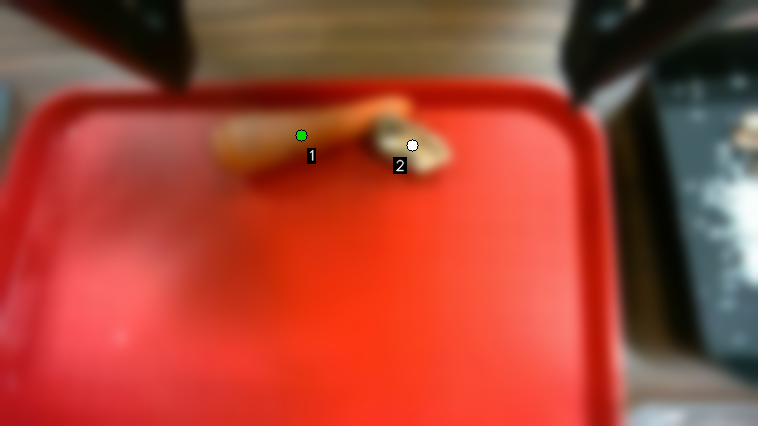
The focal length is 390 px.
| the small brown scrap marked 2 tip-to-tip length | 5cm |
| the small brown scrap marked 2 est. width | 3cm |
